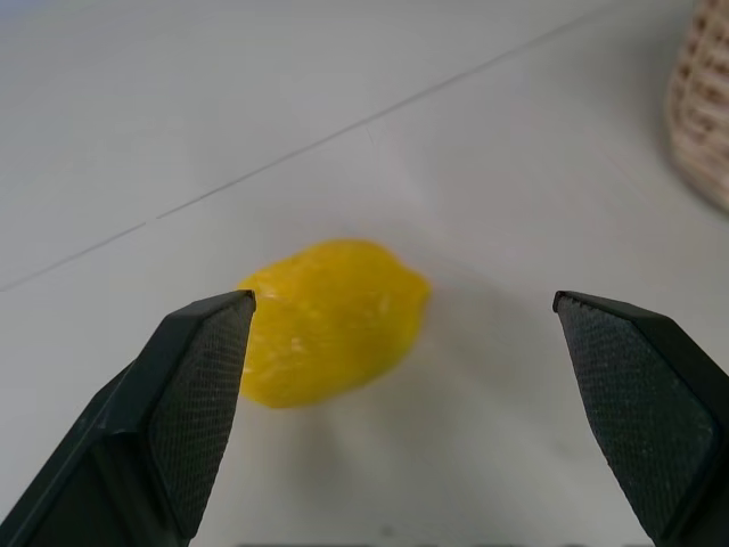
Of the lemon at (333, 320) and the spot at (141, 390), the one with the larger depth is the lemon at (333, 320).
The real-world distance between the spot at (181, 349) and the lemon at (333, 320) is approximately 7.3 centimeters.
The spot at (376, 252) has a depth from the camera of 15.2 centimeters.
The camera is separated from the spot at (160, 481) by 6.1 centimeters.
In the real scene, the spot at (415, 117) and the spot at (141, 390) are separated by 20.1 centimeters, point to point.
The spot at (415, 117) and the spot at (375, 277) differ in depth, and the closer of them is the spot at (375, 277).
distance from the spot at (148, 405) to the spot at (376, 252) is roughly 10.1 centimeters
